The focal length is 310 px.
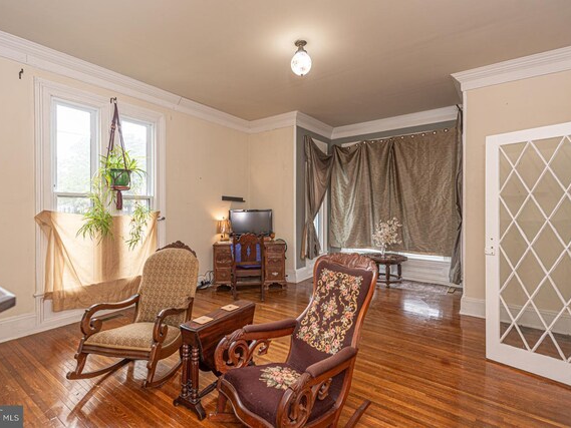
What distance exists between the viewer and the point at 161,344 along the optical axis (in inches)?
86.8

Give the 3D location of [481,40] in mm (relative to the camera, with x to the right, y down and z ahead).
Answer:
(2015, -1791, 3261)

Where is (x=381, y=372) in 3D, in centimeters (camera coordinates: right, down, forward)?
(80, 132, 260)

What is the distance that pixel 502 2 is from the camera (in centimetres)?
267

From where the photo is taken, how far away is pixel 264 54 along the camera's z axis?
3.45m

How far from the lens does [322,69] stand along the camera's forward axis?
12.7ft

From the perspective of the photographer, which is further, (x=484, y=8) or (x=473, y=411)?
(x=484, y=8)

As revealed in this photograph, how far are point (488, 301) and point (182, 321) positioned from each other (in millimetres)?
2739

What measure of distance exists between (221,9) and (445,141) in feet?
13.6

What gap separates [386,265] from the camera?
530 cm

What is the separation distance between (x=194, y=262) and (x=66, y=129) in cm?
243

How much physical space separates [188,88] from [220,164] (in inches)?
59.3

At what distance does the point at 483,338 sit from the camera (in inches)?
130

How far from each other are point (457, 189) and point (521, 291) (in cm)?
248

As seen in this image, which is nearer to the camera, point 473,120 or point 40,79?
point 40,79

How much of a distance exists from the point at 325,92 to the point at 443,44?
1680 mm

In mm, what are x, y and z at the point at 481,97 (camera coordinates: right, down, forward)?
(2456, -1464, 3974)

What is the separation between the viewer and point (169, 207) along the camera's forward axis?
4.66 metres

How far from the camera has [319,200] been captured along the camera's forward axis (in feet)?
20.4

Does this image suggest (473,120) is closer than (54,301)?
No

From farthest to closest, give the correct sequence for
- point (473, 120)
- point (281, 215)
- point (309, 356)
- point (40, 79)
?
point (281, 215) > point (473, 120) > point (40, 79) > point (309, 356)

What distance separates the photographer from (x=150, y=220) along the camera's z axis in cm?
433

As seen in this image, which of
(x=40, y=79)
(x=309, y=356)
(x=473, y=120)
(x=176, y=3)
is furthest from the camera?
(x=473, y=120)
